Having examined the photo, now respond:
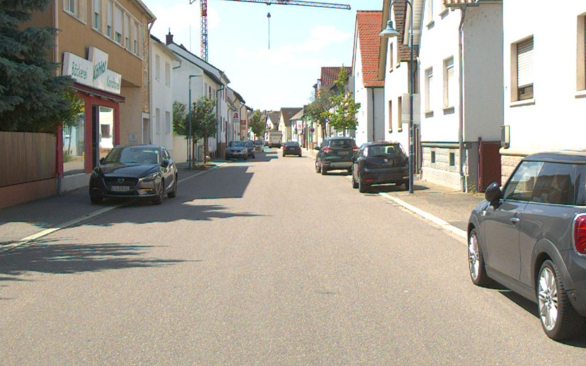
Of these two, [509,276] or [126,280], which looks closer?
[509,276]

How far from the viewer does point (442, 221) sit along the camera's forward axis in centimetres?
1609

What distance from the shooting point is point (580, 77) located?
14.8 metres

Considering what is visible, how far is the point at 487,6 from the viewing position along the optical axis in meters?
23.2

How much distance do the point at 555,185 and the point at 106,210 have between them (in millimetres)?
14287

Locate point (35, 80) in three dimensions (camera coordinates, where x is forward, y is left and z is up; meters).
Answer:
(18.14, 5.59, 2.11)

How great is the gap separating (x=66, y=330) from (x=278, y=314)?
1.78m

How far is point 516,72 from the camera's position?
18993 millimetres

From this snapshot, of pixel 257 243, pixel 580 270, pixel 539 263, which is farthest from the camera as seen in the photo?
pixel 257 243

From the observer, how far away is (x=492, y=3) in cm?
2318

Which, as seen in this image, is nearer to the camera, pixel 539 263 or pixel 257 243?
pixel 539 263

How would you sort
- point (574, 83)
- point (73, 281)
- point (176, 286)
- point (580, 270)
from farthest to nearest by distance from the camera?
point (574, 83) → point (73, 281) → point (176, 286) → point (580, 270)

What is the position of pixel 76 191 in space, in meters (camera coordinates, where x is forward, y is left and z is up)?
(25.67, 6.60, -0.24)

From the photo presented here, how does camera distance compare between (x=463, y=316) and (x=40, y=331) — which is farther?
(x=463, y=316)

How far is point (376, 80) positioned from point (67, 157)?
29.5 m

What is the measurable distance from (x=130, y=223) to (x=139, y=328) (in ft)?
30.2

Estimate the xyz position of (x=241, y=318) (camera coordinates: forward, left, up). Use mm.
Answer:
(7411, 449, -1126)

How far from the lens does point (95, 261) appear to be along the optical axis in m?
10.9

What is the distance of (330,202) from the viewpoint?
831 inches

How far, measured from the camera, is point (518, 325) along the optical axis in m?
7.06

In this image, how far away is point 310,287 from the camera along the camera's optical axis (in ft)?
28.7

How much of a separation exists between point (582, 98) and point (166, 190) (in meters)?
11.4

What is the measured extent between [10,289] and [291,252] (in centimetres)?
389
